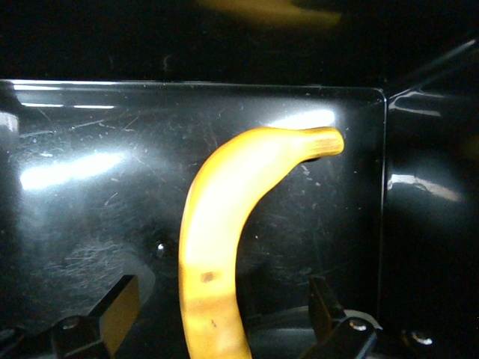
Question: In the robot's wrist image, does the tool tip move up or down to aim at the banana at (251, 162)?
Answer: Up from the camera's view.

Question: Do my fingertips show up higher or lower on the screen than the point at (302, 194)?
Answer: The fingertips are lower in the 2D image.

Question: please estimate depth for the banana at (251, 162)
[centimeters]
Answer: I'd say 15.6 centimeters.

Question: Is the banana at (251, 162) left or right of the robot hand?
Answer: Right, I think.

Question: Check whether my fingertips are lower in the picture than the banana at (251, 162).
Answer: Yes.

